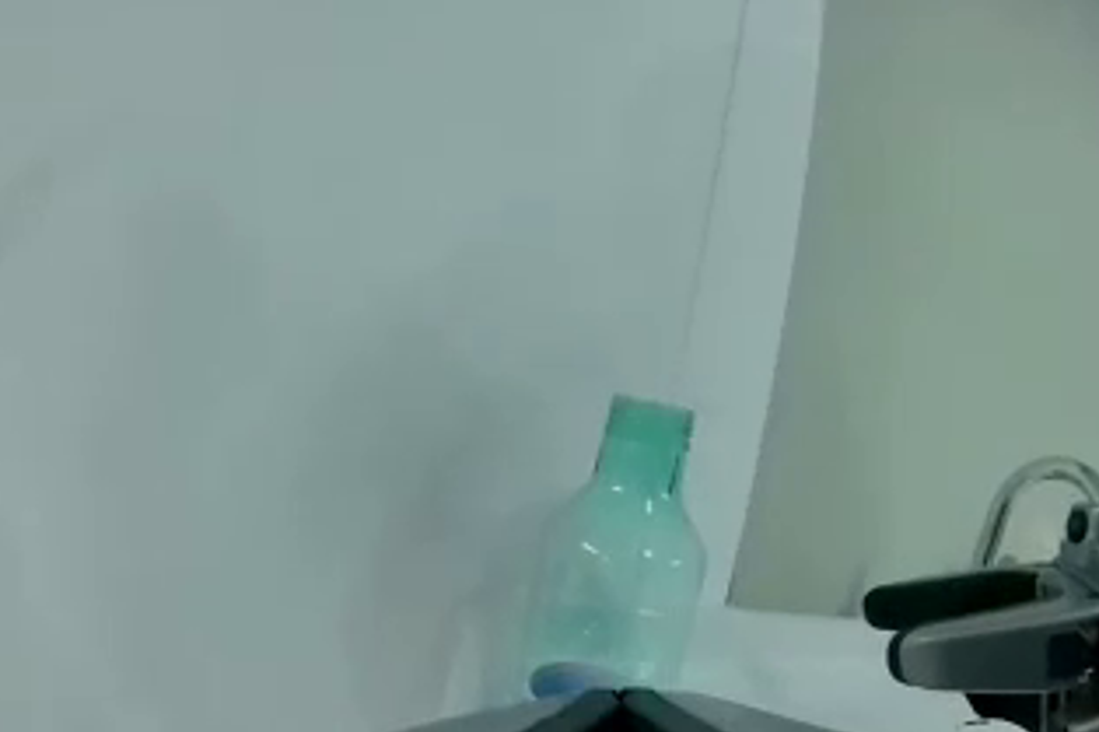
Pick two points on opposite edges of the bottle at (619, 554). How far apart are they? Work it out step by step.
True size: about 12.3 cm
Edge pixels: (544, 536), (704, 576)
Size in pixels = sqrt((704 - 544)^2 + (576 - 536)^2) = 165 px
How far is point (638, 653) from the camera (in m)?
0.363
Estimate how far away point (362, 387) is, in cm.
47.5
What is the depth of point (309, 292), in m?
0.465
